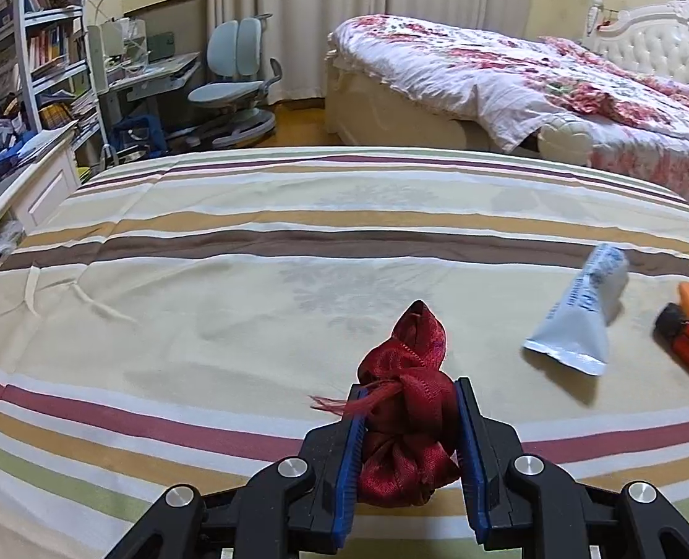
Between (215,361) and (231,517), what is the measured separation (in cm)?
11.9

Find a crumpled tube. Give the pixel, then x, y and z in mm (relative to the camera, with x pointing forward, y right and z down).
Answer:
[581, 313], at (162, 117, 16)

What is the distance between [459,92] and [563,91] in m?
0.212

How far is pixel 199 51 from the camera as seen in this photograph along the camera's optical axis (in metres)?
2.163

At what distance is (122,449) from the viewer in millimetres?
141

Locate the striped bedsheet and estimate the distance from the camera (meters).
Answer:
(219, 257), 0.243 meters

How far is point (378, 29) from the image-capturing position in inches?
57.28

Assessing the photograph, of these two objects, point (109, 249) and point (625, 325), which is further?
point (109, 249)

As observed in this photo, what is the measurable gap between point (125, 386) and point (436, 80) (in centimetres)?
85.5

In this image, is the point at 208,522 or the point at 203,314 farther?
the point at 203,314

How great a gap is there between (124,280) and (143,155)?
1.442 metres

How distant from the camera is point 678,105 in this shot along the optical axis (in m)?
0.967

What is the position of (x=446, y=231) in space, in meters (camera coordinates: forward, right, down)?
(0.252, 0.069, -0.033)

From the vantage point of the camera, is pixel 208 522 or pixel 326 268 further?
pixel 326 268

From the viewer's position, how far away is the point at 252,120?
219.6 cm

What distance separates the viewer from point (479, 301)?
0.657ft

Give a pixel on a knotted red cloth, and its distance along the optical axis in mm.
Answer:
[409, 381], 97 mm

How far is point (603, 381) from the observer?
15.1 centimetres

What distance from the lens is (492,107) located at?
59.2cm

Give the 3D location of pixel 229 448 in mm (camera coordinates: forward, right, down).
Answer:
(143, -51, 69)
